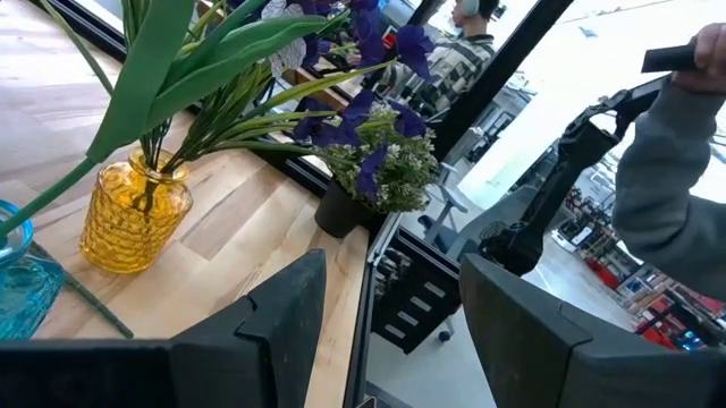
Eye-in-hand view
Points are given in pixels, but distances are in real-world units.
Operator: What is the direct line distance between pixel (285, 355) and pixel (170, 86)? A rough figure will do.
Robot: 5 inches.
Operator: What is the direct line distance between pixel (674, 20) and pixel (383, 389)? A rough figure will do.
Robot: 179 inches.
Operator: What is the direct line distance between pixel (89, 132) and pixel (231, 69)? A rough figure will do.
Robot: 16 inches.
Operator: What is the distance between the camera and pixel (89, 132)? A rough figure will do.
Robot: 17 inches.
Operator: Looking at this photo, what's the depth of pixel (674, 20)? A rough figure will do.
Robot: 145 inches.
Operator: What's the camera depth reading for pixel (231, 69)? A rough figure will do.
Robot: 6 inches.
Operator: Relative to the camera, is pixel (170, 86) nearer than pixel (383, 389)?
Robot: Yep.
